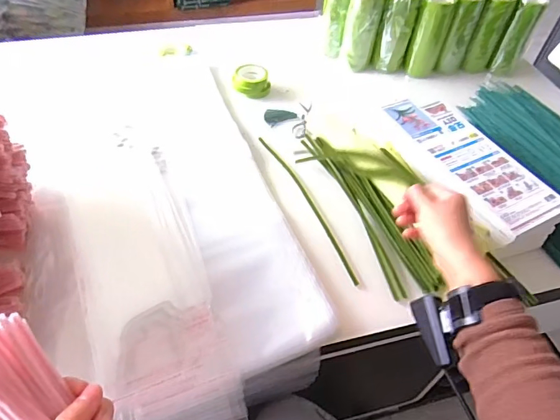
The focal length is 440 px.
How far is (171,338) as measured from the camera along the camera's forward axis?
1.583ft

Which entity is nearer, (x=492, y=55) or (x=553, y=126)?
(x=553, y=126)

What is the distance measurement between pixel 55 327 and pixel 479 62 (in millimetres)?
915

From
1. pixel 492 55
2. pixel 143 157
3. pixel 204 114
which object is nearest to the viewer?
pixel 143 157

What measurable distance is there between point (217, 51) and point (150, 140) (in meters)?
0.313

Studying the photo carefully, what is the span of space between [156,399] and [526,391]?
33.6 centimetres

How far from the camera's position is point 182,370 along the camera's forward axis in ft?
1.517

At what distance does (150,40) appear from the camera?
0.918 meters

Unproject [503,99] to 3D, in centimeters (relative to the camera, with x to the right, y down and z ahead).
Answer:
(42.4, -21.1, 82.8)

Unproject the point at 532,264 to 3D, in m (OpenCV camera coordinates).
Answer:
(0.347, 0.075, 0.599)

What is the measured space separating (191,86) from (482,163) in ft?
1.707

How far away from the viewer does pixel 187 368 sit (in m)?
0.464

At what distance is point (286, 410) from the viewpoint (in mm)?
603

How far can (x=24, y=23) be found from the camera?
1.654 meters

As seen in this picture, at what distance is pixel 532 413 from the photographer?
0.325 meters

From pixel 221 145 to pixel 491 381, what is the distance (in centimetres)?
49.3

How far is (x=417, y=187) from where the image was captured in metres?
0.509

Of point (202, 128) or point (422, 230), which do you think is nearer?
point (422, 230)

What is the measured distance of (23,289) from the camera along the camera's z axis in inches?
19.93

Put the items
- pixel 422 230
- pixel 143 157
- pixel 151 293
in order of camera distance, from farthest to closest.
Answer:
pixel 143 157
pixel 151 293
pixel 422 230

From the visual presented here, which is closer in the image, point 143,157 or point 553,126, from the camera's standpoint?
point 143,157

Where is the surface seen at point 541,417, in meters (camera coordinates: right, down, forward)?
(0.192, 0.153, 0.320)

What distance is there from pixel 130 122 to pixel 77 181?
14.7 cm
